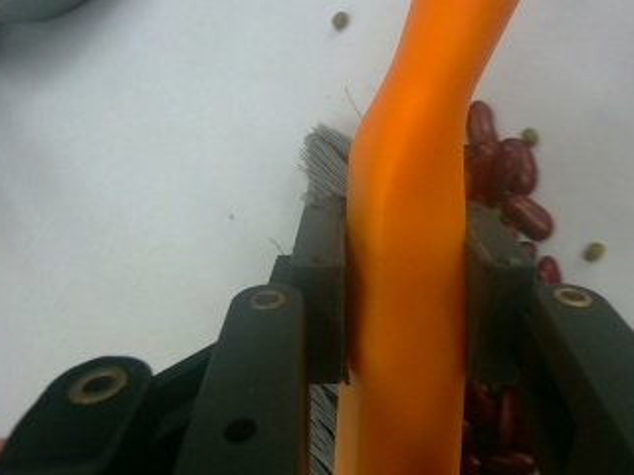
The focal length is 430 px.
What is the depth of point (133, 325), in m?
0.17
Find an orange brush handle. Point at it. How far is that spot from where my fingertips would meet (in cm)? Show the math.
Where the fingertips would meet: pixel (395, 262), depth ≈ 11.2 cm
Orange brush handle: pixel (399, 438), depth ≈ 8.0 cm
Forward = object depth - fingertip depth = 8.0 - 11.2 = -3.2 cm
Right of the fingertips ≈ -0.2 cm
Down from the fingertips ≈ 3.1 cm
Total distance = √(forward² + right² + down²) = √((-3.2)² + (-0.2)² + 3.1²) = 4.5 cm
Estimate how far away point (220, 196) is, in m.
0.16
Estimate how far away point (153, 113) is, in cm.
18.1
